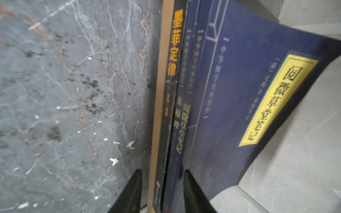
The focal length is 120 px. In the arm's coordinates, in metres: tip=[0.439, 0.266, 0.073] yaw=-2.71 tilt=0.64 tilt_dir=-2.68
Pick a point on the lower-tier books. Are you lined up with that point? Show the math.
Lower-tier books: at (230, 103)
Spot straight below the gripper: (130, 134)
Gap right in the picture ~ 0.059 m
Gap up in the picture ~ 0.048 m
Picture right, in the arm's axes = (cos(yaw), sin(yaw)) = (cos(-2.71), sin(-2.71)) = (-0.908, -0.418)
Picture up, in the arm's axes = (-sin(yaw), cos(yaw)) = (0.418, -0.908)
Move = gap right * picture right + gap up * picture up = 0.059 * (-0.908, -0.418) + 0.048 * (0.418, -0.908) = (-0.034, -0.068) m
Goal = tip + move = (0.439, 0.266) + (-0.034, -0.068) = (0.405, 0.198) m
Distance to move = sqrt((-0.034)**2 + (-0.068)**2) = 0.076 m
Lined up (within 0.02 m)? 0.076 >= 0.02, so no
